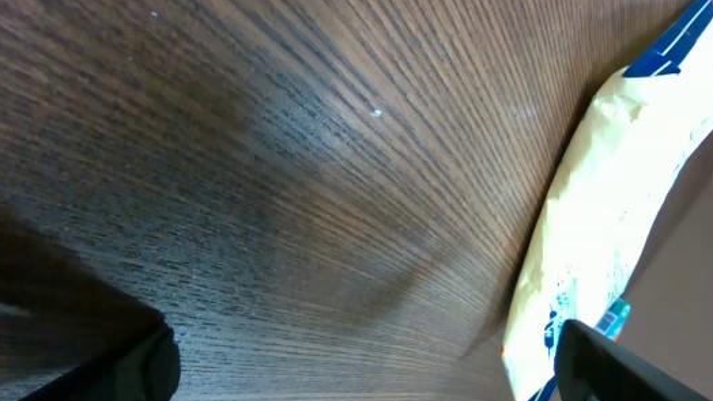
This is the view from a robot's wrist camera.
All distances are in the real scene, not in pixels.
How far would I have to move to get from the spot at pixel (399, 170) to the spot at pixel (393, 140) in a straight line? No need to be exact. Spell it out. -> Eleven millimetres.
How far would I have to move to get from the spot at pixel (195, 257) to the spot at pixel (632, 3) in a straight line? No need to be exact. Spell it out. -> One hundred ninety-two millimetres.
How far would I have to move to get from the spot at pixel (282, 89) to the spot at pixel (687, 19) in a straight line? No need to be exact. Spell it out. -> Two hundred twenty-one millimetres.
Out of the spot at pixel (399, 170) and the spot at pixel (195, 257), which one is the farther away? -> The spot at pixel (399, 170).
